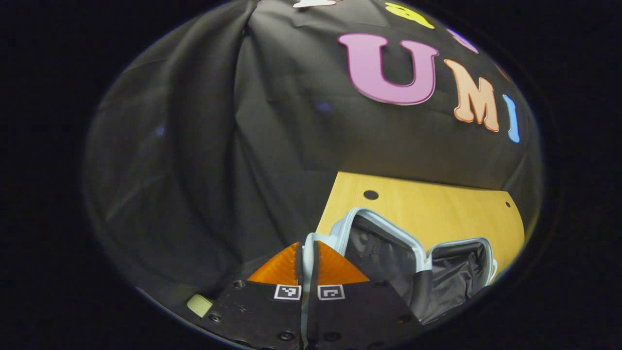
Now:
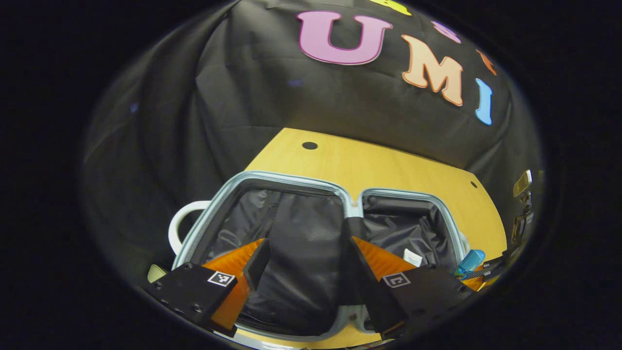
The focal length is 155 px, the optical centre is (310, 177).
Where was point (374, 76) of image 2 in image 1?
[428, 114]
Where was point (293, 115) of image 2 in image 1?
[348, 158]
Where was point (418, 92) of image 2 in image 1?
[466, 127]
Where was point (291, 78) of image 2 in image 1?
[347, 120]
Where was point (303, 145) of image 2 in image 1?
[364, 194]
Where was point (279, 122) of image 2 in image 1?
[333, 166]
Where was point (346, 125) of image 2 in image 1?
[402, 168]
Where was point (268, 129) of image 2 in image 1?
[321, 173]
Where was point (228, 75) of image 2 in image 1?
[273, 114]
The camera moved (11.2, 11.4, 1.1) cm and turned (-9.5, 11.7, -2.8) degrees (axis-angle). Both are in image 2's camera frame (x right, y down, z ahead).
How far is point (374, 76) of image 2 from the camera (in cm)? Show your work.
Match in image 1: (428, 114)
Lens distortion: too large to triangulate
Estimated depth: about 39.9 cm
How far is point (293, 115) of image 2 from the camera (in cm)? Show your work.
Match in image 1: (348, 158)
Lens distortion: too large to triangulate
Estimated depth: about 58.6 cm
